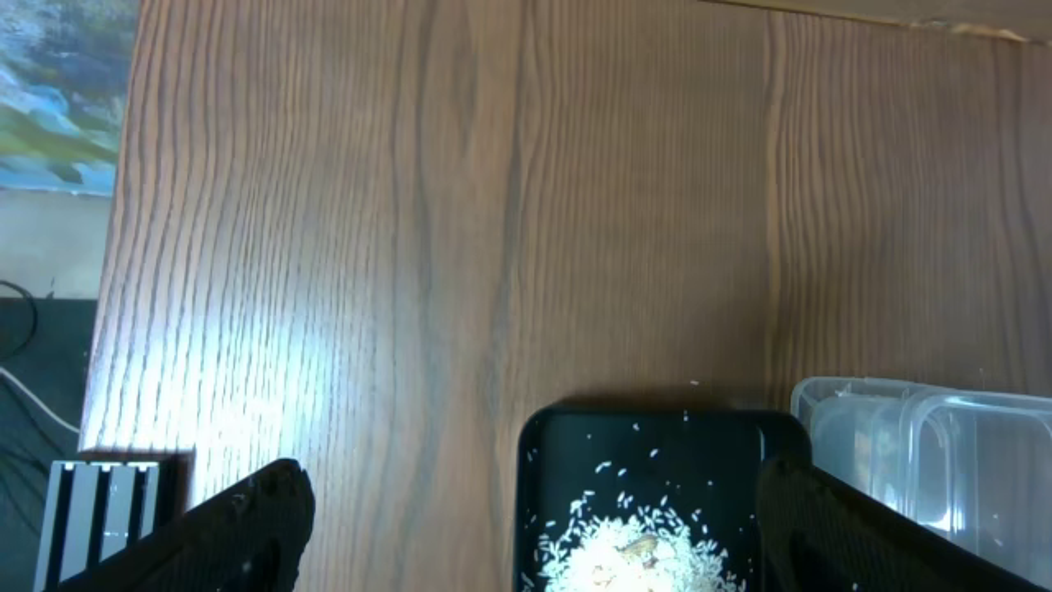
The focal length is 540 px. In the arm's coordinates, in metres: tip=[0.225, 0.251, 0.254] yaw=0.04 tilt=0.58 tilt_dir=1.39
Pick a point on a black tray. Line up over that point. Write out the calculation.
Black tray: at (714, 444)
Spot straight below the gripper: (472, 390)
Offset right in the picture ≈ 0.168 m
Offset up in the picture ≈ -0.037 m
Picture right, in the arm's axes = (cos(yaw), sin(yaw)) = (cos(0.04), sin(0.04)) = (0.999, 0.040)
Picture up, in the arm's axes = (-sin(yaw), cos(yaw)) = (-0.040, 0.999)
Move = offset right × picture right + offset up × picture up = 0.168 × (0.999, 0.040) + (-0.037) × (-0.040, 0.999) = (0.169, -0.030) m
Target = tip + move = (0.225, 0.251) + (0.169, -0.030) = (0.394, 0.221) m
Length of the move = √(0.169² + (-0.030)²) = 0.172 m
Lined up already (within 0.02 m)? 0.172 ≥ 0.02, so no
